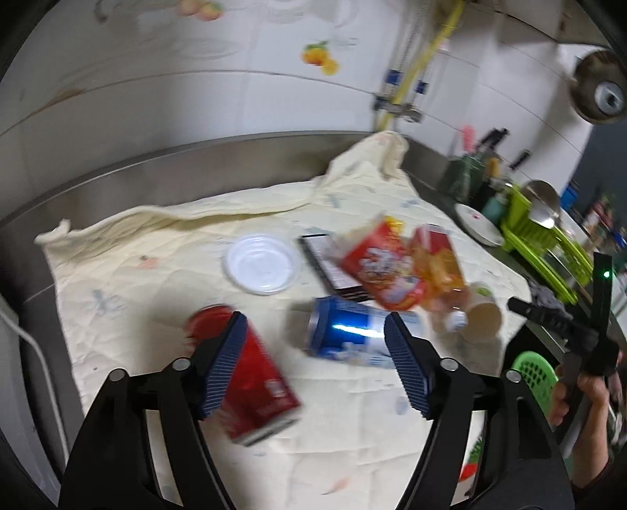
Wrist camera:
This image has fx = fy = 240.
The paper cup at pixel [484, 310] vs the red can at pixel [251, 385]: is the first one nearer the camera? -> no
